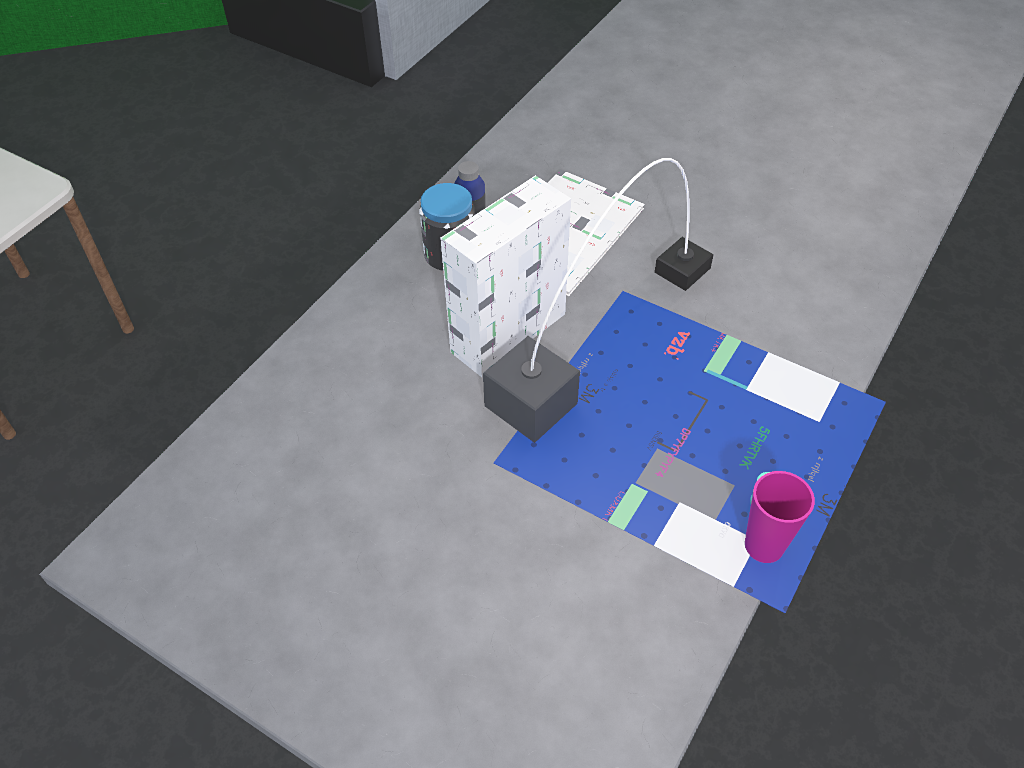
viewer distance to the box located at (506,272): 4.0 ft
distance camera to the jar located at (442,217): 4.5 ft
measured depth of the spot at (936,258): 8.5 ft
the cup located at (781,504)–the spot at (526,427) distance: 1.1 ft
